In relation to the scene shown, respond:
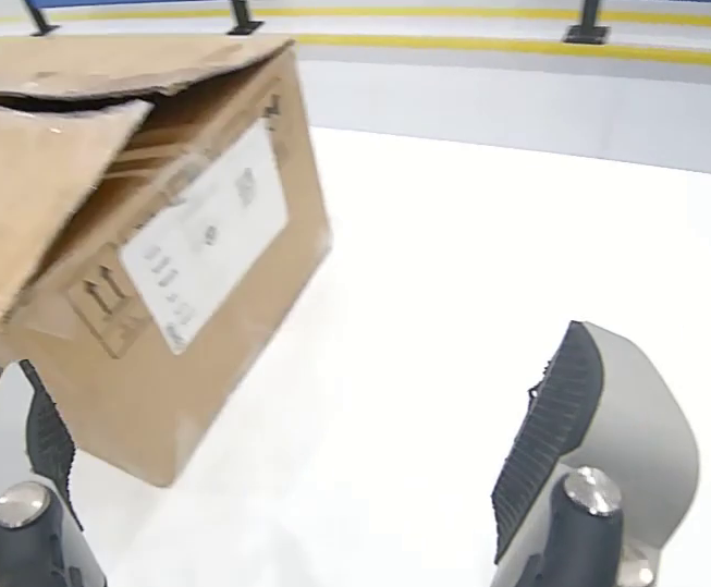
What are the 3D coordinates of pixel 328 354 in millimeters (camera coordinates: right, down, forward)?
(-19, 46, 363)

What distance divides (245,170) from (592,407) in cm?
26.9

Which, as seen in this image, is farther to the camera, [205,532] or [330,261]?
[330,261]

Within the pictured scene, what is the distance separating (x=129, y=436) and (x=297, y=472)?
9.8 centimetres

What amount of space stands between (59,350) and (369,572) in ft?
0.61

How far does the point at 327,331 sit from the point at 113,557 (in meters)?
0.19

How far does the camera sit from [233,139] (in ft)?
0.97

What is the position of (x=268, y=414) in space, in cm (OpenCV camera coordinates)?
(-5.7, 8.2, 33.8)

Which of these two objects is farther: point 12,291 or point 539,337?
point 539,337

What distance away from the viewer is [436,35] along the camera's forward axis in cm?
205.1

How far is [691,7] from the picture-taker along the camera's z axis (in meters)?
1.75

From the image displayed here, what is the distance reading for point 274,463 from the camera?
315 mm

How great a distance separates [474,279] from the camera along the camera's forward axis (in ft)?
1.27

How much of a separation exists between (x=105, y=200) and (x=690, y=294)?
0.36 meters

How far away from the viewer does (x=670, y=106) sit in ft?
5.11

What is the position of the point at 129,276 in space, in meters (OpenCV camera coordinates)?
(-0.111, -0.006, 0.254)

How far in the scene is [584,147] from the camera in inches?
58.69

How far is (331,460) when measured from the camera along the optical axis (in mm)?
311

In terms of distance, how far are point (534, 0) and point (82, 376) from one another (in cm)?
222.2

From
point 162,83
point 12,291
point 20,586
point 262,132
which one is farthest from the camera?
point 262,132

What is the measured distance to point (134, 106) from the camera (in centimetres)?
24.4

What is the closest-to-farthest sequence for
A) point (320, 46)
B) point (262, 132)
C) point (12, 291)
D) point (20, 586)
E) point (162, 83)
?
point (20, 586)
point (12, 291)
point (162, 83)
point (262, 132)
point (320, 46)

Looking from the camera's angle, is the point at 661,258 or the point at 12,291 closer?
the point at 12,291
